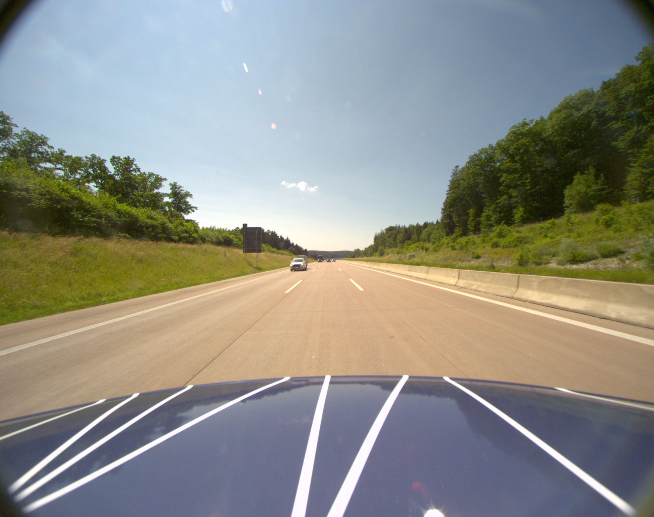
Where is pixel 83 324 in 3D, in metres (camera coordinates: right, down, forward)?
(-6.95, 1.79, 6.53)

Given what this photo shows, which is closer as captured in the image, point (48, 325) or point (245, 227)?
point (48, 325)

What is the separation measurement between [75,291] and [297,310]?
38.6ft

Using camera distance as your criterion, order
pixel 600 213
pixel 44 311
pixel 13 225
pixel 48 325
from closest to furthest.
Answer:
pixel 48 325 → pixel 44 311 → pixel 13 225 → pixel 600 213

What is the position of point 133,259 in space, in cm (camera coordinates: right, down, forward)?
(-1504, -10, 1773)

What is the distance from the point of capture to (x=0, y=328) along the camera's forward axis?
641cm

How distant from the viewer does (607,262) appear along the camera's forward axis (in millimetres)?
25047

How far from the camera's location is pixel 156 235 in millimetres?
25160

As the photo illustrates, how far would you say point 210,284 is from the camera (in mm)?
16775

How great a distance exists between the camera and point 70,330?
598 centimetres

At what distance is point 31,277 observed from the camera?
10028 mm

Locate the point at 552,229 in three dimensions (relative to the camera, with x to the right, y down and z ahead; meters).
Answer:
(39.01, -5.46, 39.95)

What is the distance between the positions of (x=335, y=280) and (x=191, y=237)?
2560 cm

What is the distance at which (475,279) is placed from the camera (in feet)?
32.4

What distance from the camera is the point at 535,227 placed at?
4706cm

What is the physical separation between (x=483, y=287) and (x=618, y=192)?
224 ft

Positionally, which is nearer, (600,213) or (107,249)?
(107,249)

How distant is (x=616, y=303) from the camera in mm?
5016

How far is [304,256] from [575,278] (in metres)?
31.0

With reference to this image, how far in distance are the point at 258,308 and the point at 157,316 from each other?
3065 mm

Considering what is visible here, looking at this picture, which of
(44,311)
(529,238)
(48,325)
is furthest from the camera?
(529,238)

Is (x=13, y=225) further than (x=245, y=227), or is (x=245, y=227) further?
(x=245, y=227)

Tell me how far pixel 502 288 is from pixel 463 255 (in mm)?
54803
